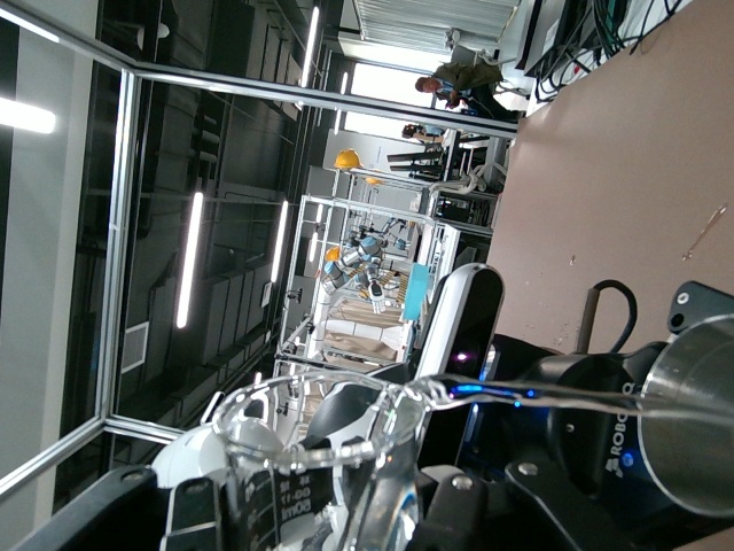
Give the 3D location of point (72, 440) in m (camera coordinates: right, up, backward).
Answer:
(-0.895, -0.491, -1.325)

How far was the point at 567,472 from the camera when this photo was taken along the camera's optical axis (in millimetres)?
205

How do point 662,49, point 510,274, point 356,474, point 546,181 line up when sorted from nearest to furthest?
point 356,474, point 662,49, point 546,181, point 510,274

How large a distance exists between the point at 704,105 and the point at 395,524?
52.3cm

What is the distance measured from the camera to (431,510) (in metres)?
0.096

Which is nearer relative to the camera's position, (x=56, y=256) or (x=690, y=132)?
(x=690, y=132)

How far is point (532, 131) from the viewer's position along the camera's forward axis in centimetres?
107.4

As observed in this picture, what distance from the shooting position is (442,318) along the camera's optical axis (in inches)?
9.79

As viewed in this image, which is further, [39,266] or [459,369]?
[39,266]

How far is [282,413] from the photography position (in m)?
0.140

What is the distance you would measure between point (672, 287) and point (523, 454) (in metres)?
0.312

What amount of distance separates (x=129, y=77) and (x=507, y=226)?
45.97 inches

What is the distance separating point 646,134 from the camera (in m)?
0.537

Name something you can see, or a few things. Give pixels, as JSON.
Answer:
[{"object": "tilted glass beaker", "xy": [333, 458]}, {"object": "clear glass beaker", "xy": [301, 466]}]

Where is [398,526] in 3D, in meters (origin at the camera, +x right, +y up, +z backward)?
(0.006, -0.051, -0.090)

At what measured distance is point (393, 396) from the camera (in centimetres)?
13.2

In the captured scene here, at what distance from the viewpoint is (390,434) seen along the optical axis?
0.109 metres

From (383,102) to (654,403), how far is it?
1.203 m
